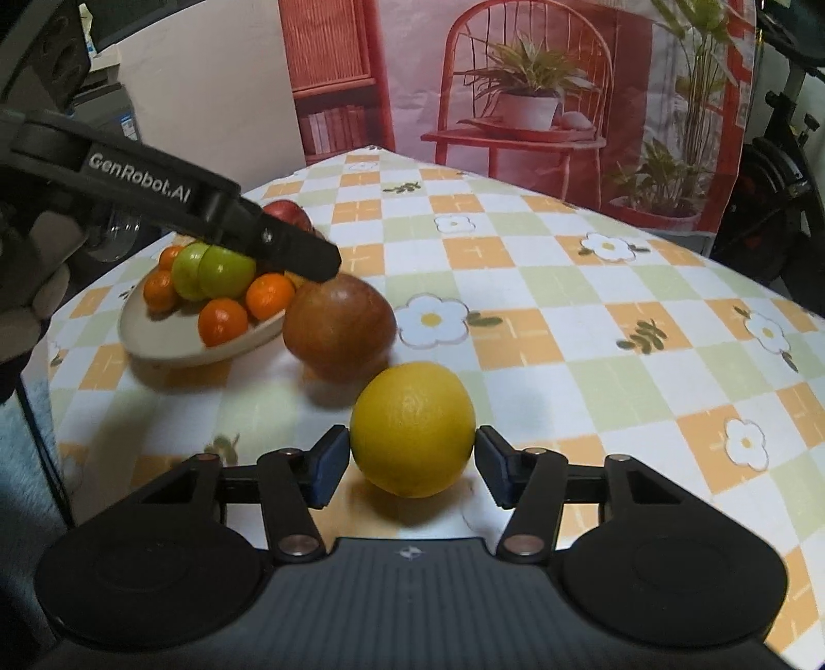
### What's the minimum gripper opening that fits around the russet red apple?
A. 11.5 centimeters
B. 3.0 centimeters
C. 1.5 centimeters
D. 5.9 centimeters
D

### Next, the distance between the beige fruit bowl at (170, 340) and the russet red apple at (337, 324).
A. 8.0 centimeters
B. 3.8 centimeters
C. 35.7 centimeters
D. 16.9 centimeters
D

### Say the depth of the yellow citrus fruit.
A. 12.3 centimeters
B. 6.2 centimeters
A

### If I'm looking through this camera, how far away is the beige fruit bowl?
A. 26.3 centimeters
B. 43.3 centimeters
A

